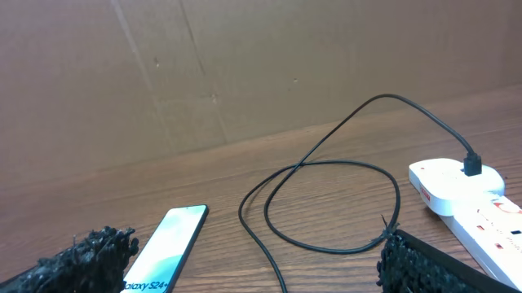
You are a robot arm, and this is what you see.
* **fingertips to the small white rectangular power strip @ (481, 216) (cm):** 28.2
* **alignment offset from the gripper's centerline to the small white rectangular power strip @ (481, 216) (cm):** right: 22.3, then down: 10.2
